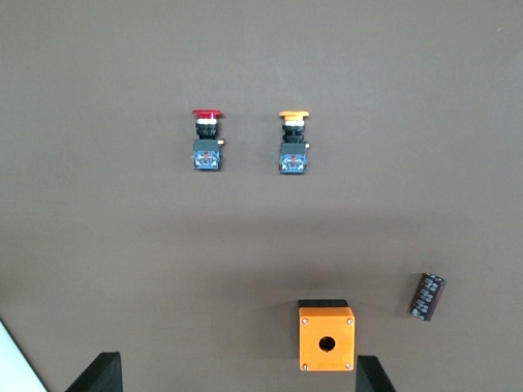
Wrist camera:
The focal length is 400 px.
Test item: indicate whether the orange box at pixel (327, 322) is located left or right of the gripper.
right
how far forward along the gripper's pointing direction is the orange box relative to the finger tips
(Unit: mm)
351 millimeters
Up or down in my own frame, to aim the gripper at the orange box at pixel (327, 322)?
down
